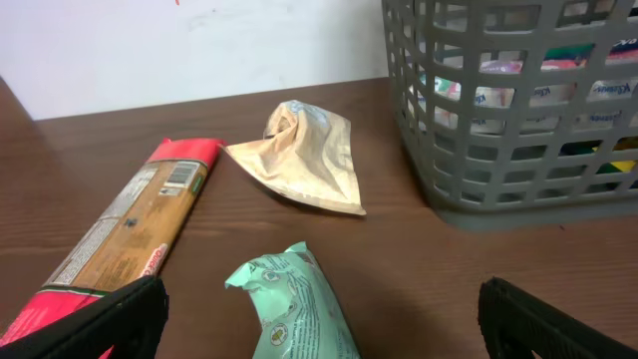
### Should a centred tool travel away from or towards the left side of the frame to grab the basket at column 514, row 171?
1) towards 2) away from
2)

### Would a gripper nudging the basket at column 514, row 171 straight to the image's closest side edge push it right or left?
1) left 2) right
2)

